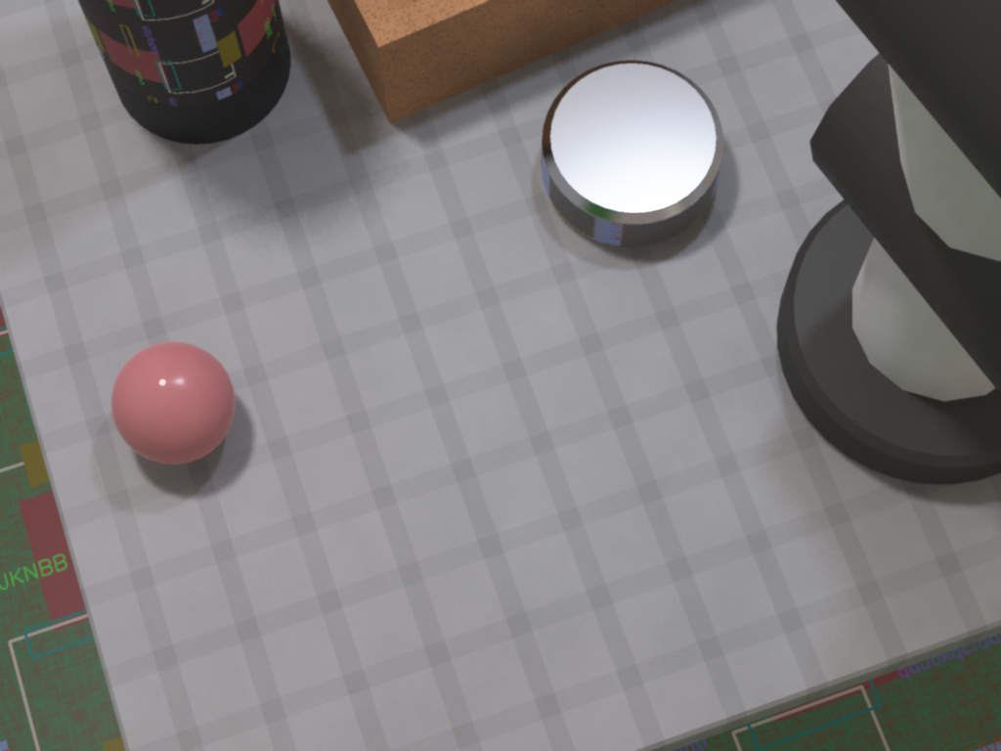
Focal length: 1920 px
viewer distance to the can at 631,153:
89 cm
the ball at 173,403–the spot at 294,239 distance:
12 cm
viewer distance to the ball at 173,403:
83 cm
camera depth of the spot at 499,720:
84 cm
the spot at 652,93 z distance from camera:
90 cm
